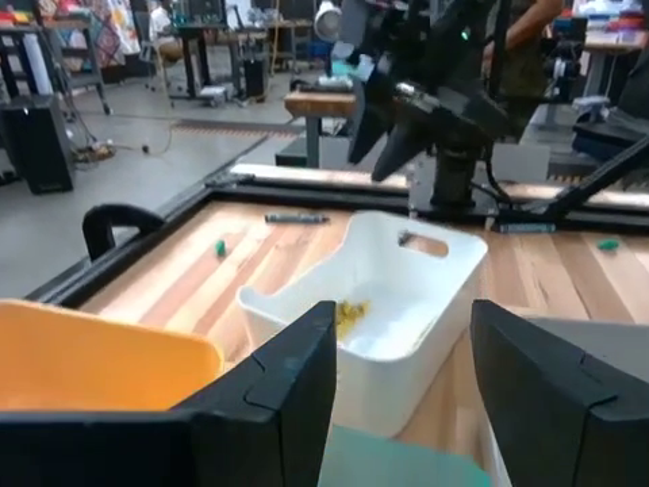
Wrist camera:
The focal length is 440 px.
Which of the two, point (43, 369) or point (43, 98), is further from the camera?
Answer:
Point (43, 98)
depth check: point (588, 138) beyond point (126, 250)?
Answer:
Yes
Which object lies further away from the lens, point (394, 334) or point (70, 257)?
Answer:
Point (70, 257)
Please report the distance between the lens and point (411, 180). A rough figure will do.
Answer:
28 inches
